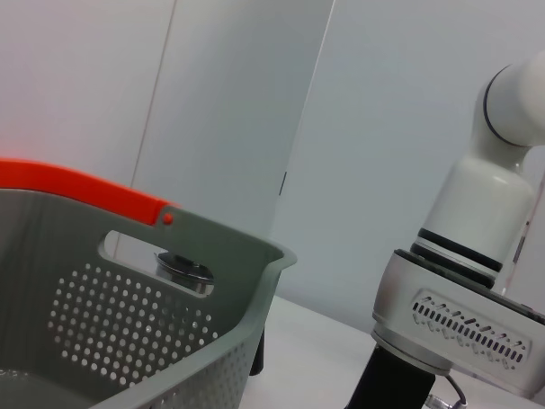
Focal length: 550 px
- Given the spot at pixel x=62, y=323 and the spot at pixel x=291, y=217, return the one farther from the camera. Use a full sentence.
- Of the spot at pixel x=62, y=323 and the spot at pixel x=291, y=217, the one sitting further away is the spot at pixel x=291, y=217.
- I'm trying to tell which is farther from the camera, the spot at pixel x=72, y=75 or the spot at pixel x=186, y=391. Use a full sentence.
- In terms of distance to the camera, between the spot at pixel x=72, y=75 and the spot at pixel x=186, y=391 the larger belongs to the spot at pixel x=72, y=75.
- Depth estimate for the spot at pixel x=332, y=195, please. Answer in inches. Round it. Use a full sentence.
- The range from the camera to the spot at pixel x=332, y=195 is 36 in.
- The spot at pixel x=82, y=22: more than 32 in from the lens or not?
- No.
